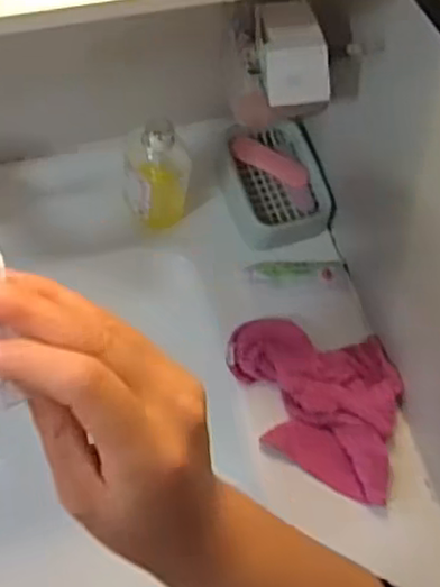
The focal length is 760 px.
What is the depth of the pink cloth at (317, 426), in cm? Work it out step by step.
Endpoints: (371, 335), (371, 507)
Physical size ≈ 14.6 cm
Size in pixels = 507 − 335 = 172 px
Depth = focal length × physical size / size in pixels = 760 × 14.6 / 172 = 64.5 cm
